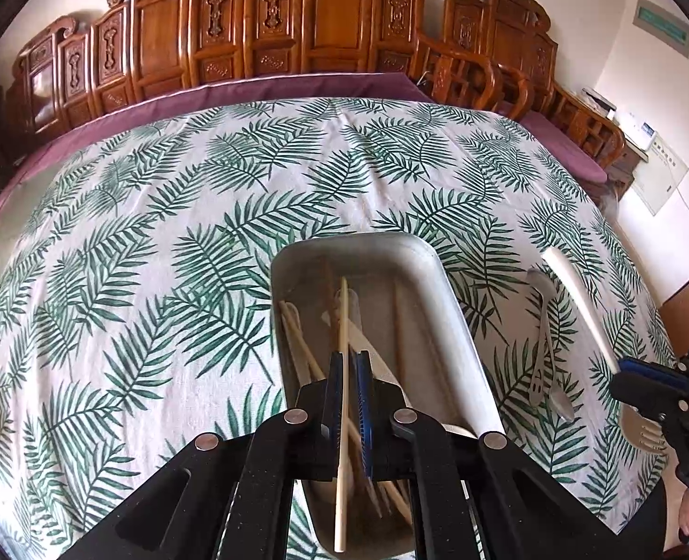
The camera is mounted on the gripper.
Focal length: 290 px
In terms of depth, which comes first from the camera: the grey tray at (463,344) or the leaf-print tablecloth at (130,268)?
Options: the grey tray | the leaf-print tablecloth
the grey tray

From the camera's point of view, how much farther is the spot at (369,150) than the spot at (400,438)?
Options: 300 mm | 185 mm | 114 mm
300 mm

Does the gap between the lens and the spot at (510,152) exceed 800 mm?
Options: No | Yes
No

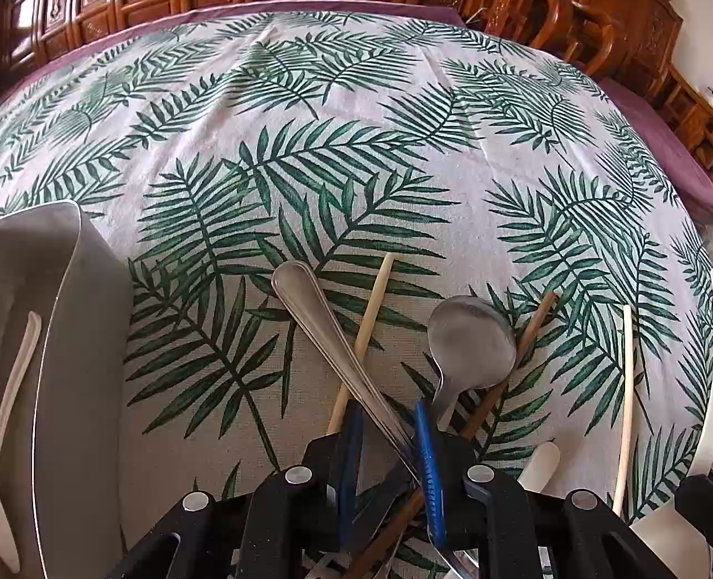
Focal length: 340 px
In terms of depth, which comes first from the camera: the leaf-print counter at (291,114) or the spot at (597,397)?
Options: the leaf-print counter at (291,114) | the spot at (597,397)
the spot at (597,397)

From the camera's point of view, how much farther is the spot at (402,151) than the metal spoon at (472,339)?
Options: 102 mm | 59 mm | 177 mm
59 mm

Does the gap between the lens and the steel fork handle at (329,336) exceed 300 mm?
Options: Yes | No
No

